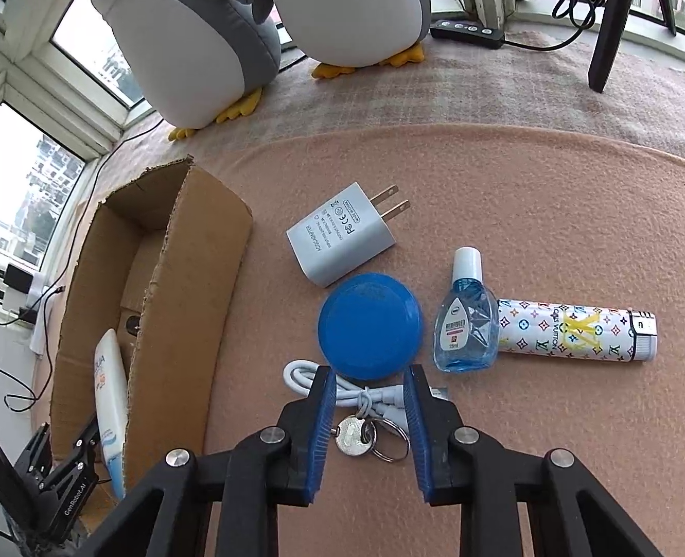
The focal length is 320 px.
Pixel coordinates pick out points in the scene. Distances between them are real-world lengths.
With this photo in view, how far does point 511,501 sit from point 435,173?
16.4 centimetres

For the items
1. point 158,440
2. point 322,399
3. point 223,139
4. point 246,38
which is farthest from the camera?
point 223,139

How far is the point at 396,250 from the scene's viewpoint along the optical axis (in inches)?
6.38

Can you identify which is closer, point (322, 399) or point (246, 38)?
point (322, 399)

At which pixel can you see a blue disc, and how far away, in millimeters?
(370, 325), 140 millimeters

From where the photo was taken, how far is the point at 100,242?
0.231 metres

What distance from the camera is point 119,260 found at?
0.251 meters

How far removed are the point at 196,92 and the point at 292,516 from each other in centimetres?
36.0

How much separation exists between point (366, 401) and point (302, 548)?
3.83 inches

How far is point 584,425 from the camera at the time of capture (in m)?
0.096

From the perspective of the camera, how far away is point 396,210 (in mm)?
157

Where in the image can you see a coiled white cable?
(346, 390)

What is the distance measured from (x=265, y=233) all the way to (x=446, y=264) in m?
0.118

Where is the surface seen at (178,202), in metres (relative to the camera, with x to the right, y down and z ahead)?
(-0.085, -0.040, 0.146)

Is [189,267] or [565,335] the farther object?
[189,267]

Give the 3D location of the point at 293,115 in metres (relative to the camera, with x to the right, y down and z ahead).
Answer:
(-0.045, -0.142, 0.249)

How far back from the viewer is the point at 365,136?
7.87 inches

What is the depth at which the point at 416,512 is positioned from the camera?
112mm

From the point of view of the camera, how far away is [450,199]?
6.29 inches
